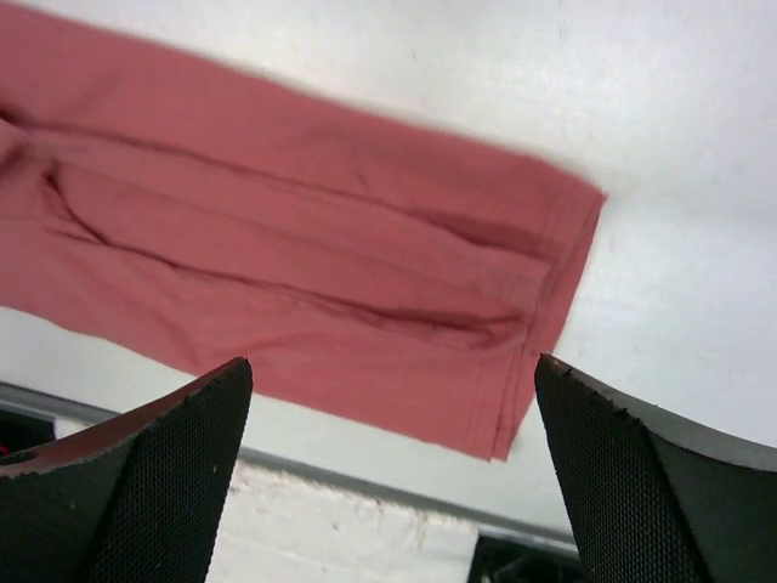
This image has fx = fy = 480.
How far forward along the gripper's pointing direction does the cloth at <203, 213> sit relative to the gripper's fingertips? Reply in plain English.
The forward offset of the cloth at <203, 213> from the gripper's fingertips along the gripper's axis is 194 millimetres.
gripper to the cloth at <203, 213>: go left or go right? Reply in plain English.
Relative to my fingers, the cloth at <203, 213> is on my left.
